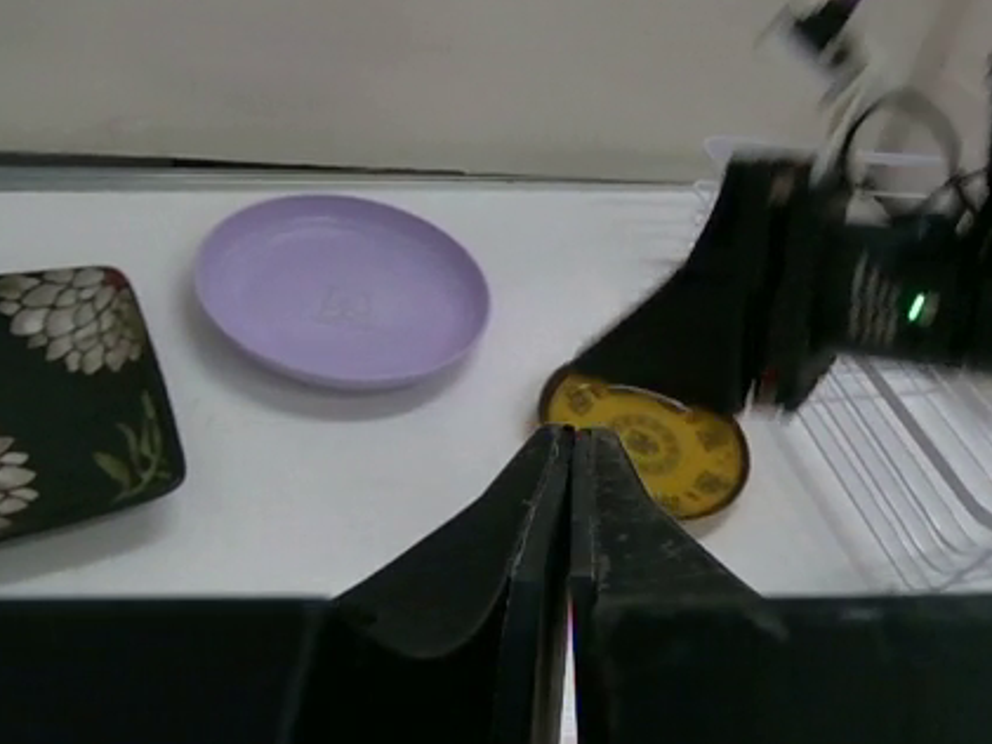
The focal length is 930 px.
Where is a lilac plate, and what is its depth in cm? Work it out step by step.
Location: (347, 293)
Endpoints: (197, 271), (489, 313)
Size in pixels = √((489 - 197)² + (313 - 271)²) = 295 px
Physical size ≈ 19.6 cm
Depth = focal length × physical size / size in pixels = 930 × 19.6 / 295 = 61.8 cm
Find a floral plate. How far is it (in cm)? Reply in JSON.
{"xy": [5, 396], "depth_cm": 49.9}
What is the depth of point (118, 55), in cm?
64.9
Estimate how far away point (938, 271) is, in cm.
31.0
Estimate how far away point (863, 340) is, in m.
0.324
